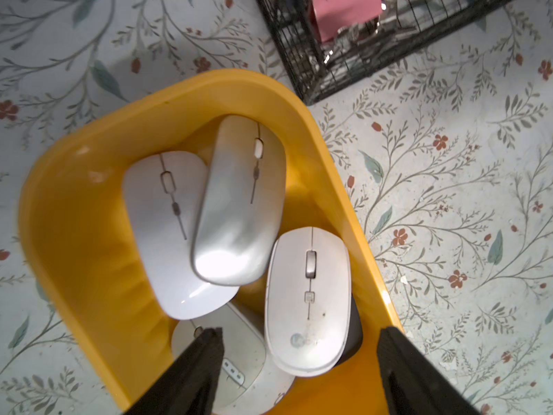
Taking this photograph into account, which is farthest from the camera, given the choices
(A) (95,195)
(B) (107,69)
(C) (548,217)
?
(C) (548,217)

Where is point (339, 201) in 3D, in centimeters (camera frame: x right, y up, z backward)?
(3.8, 0.3, -13.6)

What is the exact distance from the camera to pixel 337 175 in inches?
5.19

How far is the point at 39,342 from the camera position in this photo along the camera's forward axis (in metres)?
0.202

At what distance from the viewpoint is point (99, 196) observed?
165mm

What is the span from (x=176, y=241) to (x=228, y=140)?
2.77 inches

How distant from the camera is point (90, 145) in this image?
0.131 metres

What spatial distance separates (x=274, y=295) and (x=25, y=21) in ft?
0.818

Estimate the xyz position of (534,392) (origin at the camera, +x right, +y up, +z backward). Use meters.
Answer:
(0.286, -0.191, -0.232)

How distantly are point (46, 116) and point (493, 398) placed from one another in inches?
18.77

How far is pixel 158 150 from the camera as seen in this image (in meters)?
0.171

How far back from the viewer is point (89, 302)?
0.146 meters

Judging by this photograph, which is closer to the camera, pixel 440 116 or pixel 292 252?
pixel 292 252

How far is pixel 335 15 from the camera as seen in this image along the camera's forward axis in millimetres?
151

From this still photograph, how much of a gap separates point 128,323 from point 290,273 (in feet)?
0.369

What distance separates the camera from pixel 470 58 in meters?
0.190

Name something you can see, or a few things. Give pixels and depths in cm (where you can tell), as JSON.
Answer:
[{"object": "white mouse", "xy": [308, 297], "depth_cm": 15.1}, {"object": "wire basket", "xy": [324, 68]}, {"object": "yellow storage box", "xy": [72, 222], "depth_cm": 15.2}]

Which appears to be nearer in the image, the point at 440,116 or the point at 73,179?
the point at 73,179
